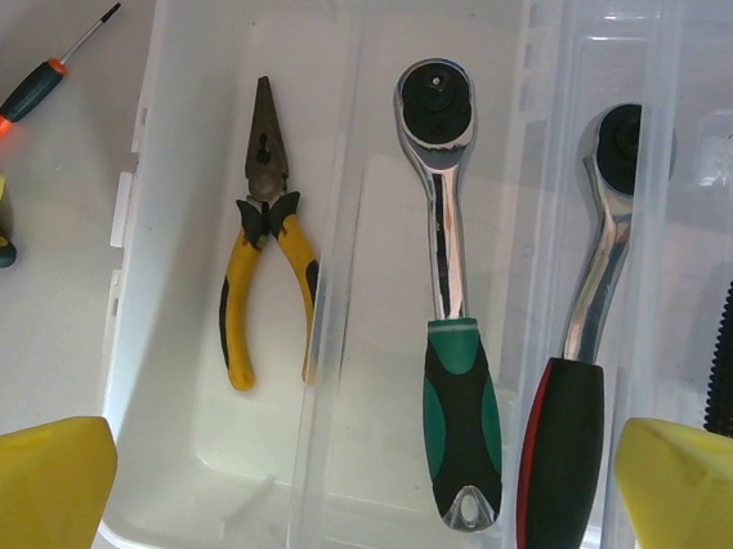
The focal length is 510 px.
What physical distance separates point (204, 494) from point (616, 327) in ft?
0.683

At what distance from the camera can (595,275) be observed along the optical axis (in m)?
0.159

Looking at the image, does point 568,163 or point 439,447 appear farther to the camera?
point 568,163

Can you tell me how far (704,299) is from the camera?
0.745ft

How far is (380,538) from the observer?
251 mm

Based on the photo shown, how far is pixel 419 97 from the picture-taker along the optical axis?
166mm

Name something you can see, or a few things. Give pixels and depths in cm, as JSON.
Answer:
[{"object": "red ratchet", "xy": [580, 379], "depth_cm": 15.8}, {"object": "green ratchet", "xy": [450, 342], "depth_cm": 16.3}, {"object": "case", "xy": [192, 468], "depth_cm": 26.3}]

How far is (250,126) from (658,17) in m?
0.207

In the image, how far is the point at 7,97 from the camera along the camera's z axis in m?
0.305

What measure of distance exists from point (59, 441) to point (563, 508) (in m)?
0.137

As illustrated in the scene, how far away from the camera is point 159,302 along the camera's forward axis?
22.6 centimetres

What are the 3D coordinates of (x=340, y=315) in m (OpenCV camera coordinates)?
(-0.013, 0.020, 0.256)

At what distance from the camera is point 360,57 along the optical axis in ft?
0.858

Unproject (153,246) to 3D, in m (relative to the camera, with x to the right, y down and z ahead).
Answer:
(-0.092, -0.012, 0.217)

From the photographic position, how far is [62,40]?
30.0 centimetres

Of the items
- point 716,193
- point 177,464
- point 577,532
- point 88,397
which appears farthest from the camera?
point 88,397

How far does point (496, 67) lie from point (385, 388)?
0.168m

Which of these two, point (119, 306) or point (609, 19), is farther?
point (609, 19)
